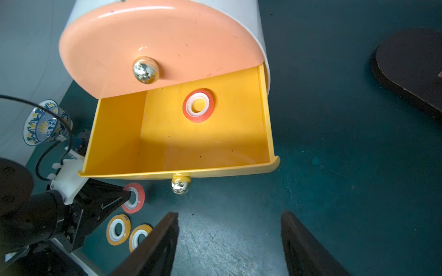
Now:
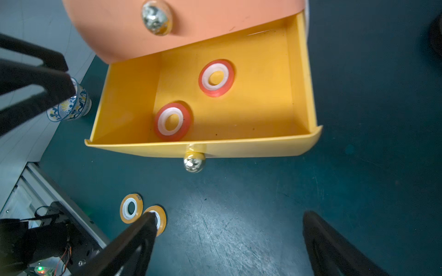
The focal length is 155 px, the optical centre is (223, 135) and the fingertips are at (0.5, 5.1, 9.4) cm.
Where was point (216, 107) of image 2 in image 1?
[199, 132]
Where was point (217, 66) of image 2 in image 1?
[199, 95]
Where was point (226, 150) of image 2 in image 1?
[208, 174]
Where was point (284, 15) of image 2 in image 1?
[249, 67]
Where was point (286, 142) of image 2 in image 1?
[254, 168]
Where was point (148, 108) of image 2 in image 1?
[135, 135]
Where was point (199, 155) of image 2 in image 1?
[186, 178]
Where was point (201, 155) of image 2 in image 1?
[187, 178]
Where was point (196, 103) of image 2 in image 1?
[181, 128]
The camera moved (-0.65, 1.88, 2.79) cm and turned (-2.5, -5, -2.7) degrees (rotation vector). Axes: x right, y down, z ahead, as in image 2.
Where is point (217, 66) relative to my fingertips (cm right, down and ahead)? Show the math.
In image 1: (199, 95)
Lens distortion: small, but non-square pixels can throw off triangulation
Depth by eye ≈ 22.1 cm
Right of the camera ≈ -0.8 cm
Down from the camera ≈ -9.2 cm
Offset = (right, down, depth) − fingertips = (-0.8, -9.2, 22.1) − (0.5, 5.1, 9.4) = (-1.3, -14.3, 12.7) cm
Is that point where the fingertips would close? no
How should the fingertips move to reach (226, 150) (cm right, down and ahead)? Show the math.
In image 1: (208, 174)
Lens distortion: small, but non-square pixels can throw off triangulation
Depth by eye ≈ 15.8 cm
Right of the camera = (x − centre x) × depth ÷ focal length = (226 − 223) × 15.8 ÷ 155 = 0.3 cm
Down from the camera = (y − centre y) × depth ÷ focal length = (150 − 135) × 15.8 ÷ 155 = 1.5 cm
Offset = (right, down, depth) − fingertips = (0.3, 1.5, 15.8) − (0.5, 5.1, 9.4) = (-0.2, -3.6, 6.4) cm
Is that point where the fingertips would close? no
